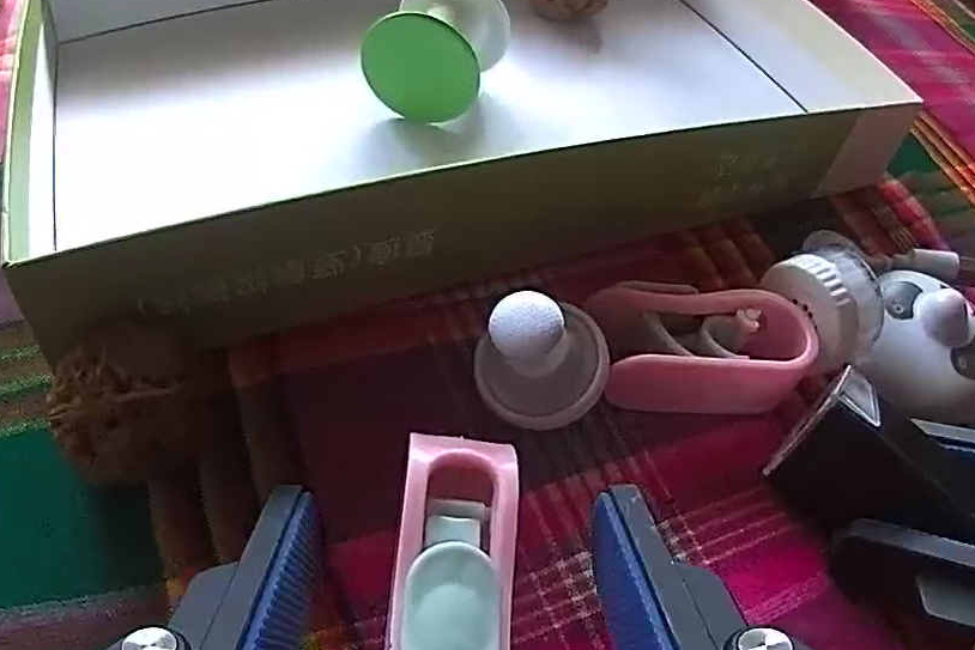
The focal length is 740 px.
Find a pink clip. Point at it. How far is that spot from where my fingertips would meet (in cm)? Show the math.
Where the fingertips would meet: at (451, 510), depth ~ 13.1 cm
Pink clip: at (655, 370), depth ~ 13.8 cm
Forward = object depth - fingertip depth = 13.8 - 13.1 = 0.7 cm
Right of the fingertips ~ 3.9 cm
Down from the fingertips ~ -2.5 cm
Total distance = sqrt(forward**2 + right**2 + down**2) = sqrt(0.7**2 + 3.9**2 + (-2.5)**2) = 4.7 cm
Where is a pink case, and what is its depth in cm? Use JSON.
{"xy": [442, 467], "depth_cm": 11.5}
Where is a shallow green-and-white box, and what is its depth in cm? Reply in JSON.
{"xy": [210, 175], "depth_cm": 17.6}
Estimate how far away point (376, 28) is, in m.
0.177
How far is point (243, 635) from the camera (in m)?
0.079
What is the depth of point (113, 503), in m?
0.123
